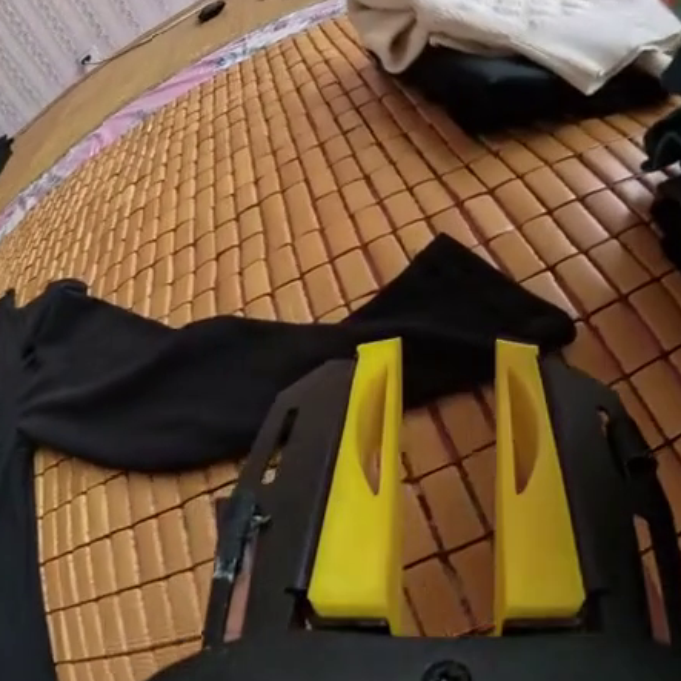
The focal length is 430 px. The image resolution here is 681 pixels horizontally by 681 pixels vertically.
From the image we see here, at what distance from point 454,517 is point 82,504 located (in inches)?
11.28

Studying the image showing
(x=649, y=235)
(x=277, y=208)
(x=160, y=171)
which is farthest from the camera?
(x=160, y=171)

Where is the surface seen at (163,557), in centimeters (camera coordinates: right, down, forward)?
(-12.0, 13.5, 25.2)

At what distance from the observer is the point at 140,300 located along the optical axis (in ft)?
1.280

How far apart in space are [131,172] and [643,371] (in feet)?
2.143

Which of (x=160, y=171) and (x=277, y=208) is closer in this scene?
(x=277, y=208)

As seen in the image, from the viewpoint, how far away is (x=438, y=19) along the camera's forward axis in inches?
11.29

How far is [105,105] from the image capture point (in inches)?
36.06

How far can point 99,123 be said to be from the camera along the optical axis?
83.8 centimetres

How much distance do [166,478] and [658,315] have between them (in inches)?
12.74

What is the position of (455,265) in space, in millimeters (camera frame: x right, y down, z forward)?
(69, -46, 253)

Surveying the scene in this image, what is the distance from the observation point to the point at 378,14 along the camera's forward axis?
1.196 feet

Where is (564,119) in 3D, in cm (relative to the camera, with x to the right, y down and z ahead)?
(17.4, -18.5, 29.0)

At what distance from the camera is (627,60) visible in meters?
0.238

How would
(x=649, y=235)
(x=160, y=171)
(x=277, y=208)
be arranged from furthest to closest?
(x=160, y=171) > (x=277, y=208) > (x=649, y=235)

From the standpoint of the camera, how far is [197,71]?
716 mm

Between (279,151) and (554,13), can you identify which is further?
(279,151)

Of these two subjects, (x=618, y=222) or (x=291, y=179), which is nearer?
(x=618, y=222)

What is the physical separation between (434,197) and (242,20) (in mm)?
860

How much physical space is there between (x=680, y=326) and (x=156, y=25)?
5.665 feet

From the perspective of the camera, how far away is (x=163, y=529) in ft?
0.857

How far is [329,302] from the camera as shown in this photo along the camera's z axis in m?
0.289

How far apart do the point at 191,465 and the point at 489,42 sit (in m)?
0.372
